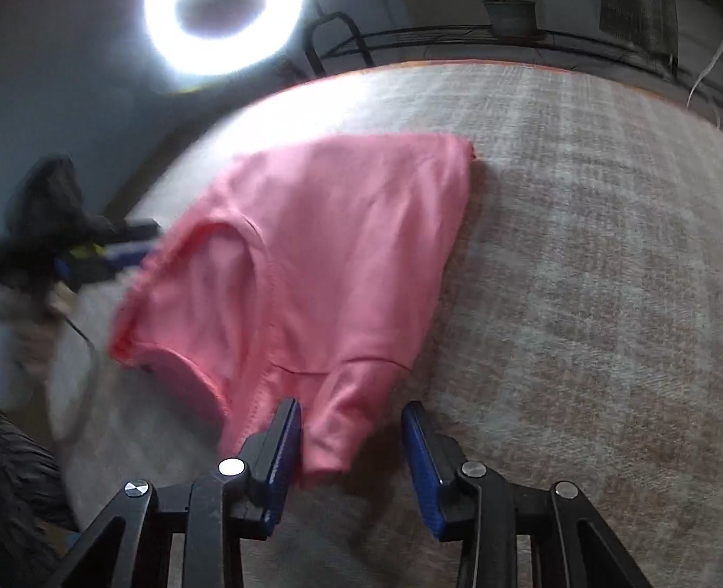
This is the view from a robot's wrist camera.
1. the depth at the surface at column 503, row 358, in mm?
142 millimeters.
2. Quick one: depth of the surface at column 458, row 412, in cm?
About 13.8 centimeters.
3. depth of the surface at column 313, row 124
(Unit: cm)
It's about 36.5 centimeters away.
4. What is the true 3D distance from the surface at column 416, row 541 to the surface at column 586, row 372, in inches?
roughly 4.4 inches
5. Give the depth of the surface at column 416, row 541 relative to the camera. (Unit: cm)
11.1 centimeters or so.
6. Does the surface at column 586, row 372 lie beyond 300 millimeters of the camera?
no
